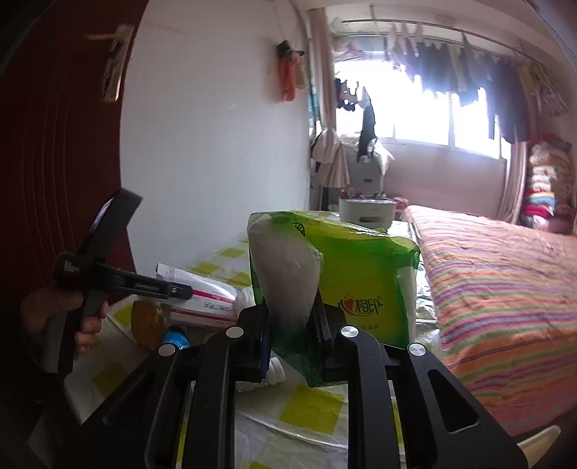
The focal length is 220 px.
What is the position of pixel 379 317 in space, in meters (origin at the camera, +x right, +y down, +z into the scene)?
(0.053, 0.048, 0.117)

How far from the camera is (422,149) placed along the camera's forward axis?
7.098 ft

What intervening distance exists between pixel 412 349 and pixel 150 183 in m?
0.711

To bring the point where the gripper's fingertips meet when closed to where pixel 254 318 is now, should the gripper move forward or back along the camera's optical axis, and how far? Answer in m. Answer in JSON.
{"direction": "back", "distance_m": 0.037}

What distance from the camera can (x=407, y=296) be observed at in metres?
0.123

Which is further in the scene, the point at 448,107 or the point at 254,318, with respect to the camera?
the point at 448,107

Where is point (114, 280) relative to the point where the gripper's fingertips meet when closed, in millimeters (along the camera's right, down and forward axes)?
(-155, 2, 17)

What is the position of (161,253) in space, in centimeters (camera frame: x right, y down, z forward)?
(-42.0, 5.7, 63.4)

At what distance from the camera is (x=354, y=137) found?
1960 millimetres

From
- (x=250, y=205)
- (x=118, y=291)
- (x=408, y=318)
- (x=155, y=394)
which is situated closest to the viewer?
(x=155, y=394)

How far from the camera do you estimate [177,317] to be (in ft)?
0.748

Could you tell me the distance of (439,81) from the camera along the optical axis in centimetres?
143.7

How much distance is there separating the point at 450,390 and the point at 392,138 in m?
2.798

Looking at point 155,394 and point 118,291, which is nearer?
point 155,394

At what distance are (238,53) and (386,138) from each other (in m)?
2.106

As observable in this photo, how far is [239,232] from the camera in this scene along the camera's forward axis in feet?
3.346

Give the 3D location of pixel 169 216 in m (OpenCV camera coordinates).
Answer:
(-0.396, -0.065, 0.649)

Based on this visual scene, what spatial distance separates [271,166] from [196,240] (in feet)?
2.087

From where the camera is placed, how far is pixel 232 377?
2.50 inches

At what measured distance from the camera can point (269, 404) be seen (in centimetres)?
18.8

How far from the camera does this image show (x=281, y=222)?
0.111 meters

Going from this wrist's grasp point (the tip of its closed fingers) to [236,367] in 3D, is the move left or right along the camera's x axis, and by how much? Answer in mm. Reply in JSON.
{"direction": "left", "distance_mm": 20}

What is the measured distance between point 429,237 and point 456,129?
2.304m

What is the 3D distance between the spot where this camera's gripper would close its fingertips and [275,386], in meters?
0.160

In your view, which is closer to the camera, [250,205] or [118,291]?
[118,291]

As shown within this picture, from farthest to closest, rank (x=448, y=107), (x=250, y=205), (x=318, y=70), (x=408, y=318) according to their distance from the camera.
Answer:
(x=448, y=107), (x=318, y=70), (x=250, y=205), (x=408, y=318)

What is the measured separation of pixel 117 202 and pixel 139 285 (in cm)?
8.2
